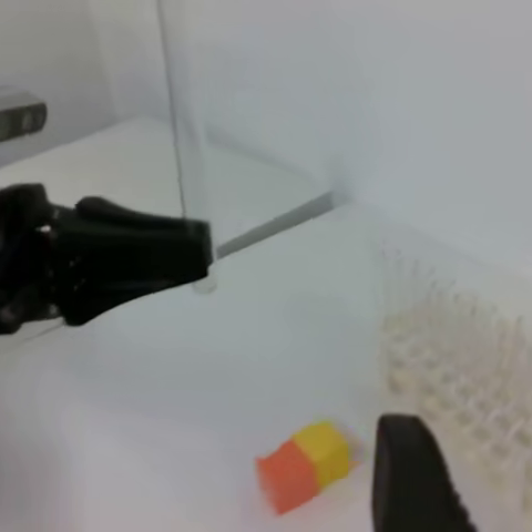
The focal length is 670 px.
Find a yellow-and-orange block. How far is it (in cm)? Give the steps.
Location: (314, 459)
Edge pixels: (264, 491), (345, 439)
Apparent size = √((345 - 264)² + (491 - 439)²) = 96 px
True size ≈ 7.1 cm
Distance from the camera = focal length × true size / apparent size = 670 × 7.1 / 96 = 49.6 cm
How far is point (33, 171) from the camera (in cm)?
110.6
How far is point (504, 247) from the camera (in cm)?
70.6
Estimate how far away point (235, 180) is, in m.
0.958
